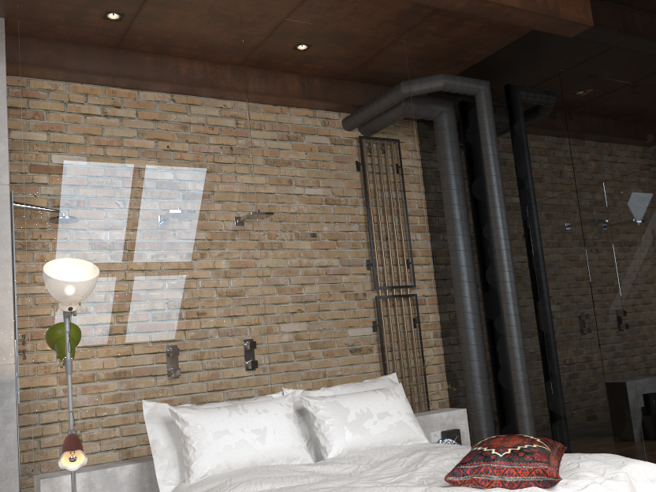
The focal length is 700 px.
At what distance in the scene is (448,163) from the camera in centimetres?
610

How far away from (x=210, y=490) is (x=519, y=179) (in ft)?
11.9

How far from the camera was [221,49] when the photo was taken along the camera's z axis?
471 cm

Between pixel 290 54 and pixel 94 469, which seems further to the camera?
pixel 290 54

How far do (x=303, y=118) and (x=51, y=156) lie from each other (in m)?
1.72

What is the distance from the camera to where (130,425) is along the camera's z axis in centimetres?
398

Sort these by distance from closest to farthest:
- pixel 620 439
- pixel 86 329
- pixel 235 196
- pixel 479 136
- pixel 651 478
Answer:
pixel 651 478, pixel 86 329, pixel 235 196, pixel 620 439, pixel 479 136

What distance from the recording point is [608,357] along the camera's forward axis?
4.98 m

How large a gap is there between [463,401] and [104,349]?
138 inches

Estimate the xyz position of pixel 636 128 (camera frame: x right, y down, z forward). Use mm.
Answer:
(2119, -809, 4773)

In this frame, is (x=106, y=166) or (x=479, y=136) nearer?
(x=106, y=166)

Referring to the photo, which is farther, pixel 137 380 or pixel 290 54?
pixel 290 54

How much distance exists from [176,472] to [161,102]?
2.24m

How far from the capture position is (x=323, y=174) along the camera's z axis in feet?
16.2

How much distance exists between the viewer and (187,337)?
167 inches

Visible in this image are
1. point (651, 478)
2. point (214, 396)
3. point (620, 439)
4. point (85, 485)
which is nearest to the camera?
point (651, 478)

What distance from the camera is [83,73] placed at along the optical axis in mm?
4211

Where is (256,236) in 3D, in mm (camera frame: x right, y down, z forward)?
(-467, -64, 4593)

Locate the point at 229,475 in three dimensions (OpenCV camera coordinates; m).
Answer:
(-0.49, 1.13, 3.44)

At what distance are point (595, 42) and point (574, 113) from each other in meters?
0.52

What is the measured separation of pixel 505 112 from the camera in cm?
584

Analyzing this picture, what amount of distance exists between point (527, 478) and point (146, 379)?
2304 millimetres

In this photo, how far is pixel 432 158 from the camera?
6.66 meters
